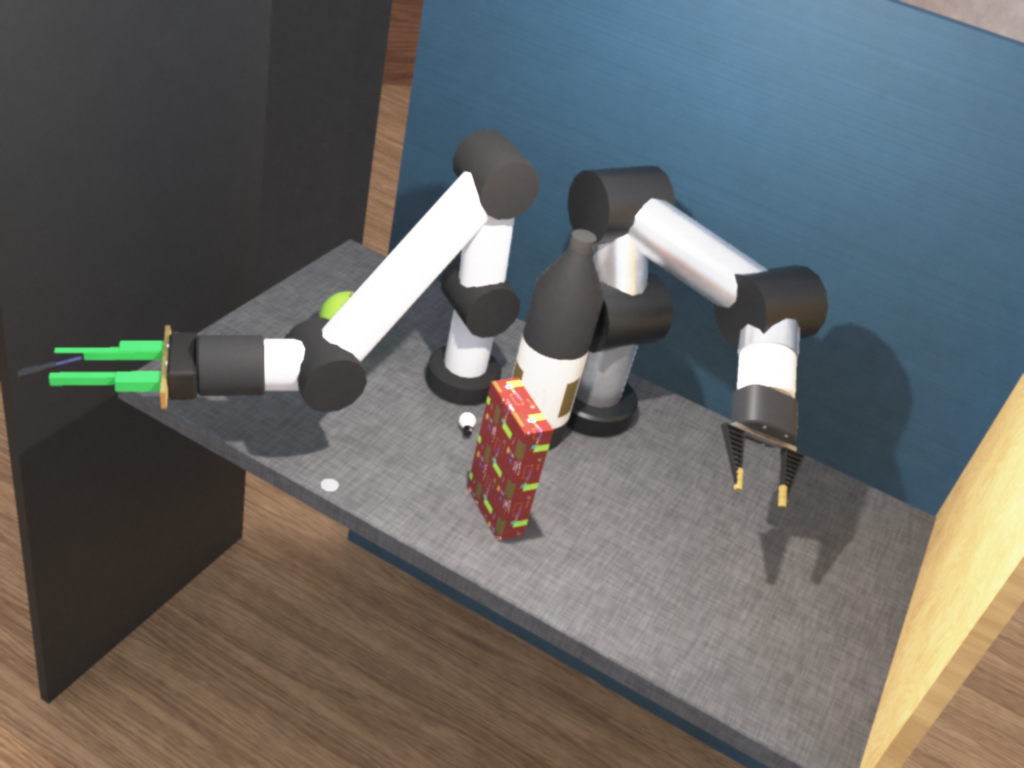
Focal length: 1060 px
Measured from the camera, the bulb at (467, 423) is 142 centimeters away.
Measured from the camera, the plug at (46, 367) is 119 centimeters away.
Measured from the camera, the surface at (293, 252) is 263 centimeters away.
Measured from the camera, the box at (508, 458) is 122 centimeters away.
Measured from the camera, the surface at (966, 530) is 119 centimeters away.
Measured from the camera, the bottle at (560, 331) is 131 centimeters away.
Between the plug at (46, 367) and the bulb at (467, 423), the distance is 52 centimeters.
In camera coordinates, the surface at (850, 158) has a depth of 146 centimeters.
